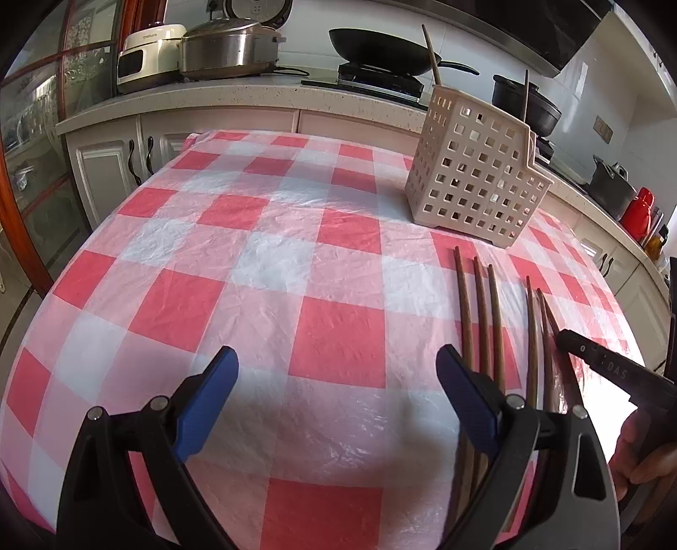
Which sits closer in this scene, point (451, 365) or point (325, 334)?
point (451, 365)

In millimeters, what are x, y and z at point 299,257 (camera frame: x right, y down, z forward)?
(-30, -17, 201)

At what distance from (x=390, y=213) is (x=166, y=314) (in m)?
0.233

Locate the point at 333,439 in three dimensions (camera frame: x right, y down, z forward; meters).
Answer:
(-0.002, 0.082, 0.115)

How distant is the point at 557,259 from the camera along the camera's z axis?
30.4cm

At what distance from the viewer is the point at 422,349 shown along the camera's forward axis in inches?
6.34

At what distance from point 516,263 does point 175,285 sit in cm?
34.4

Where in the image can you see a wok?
[381, 49]

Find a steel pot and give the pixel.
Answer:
[229,47]

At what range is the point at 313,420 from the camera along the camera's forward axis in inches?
4.73

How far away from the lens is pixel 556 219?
1.498 feet

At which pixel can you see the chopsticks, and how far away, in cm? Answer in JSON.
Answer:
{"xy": [482, 313], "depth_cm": 18.9}

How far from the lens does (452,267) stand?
22.8 cm

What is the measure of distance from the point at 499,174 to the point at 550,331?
0.165 meters

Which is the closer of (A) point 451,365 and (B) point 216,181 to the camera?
(A) point 451,365

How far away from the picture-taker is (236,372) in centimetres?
11.1

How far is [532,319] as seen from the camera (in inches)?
7.62

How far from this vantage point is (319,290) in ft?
0.595

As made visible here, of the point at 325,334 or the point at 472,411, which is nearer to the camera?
the point at 472,411

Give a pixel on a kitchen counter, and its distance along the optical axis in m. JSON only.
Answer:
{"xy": [254, 97], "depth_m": 0.359}

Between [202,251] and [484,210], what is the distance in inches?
10.85

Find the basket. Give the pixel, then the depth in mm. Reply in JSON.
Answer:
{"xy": [474, 169], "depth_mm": 215}
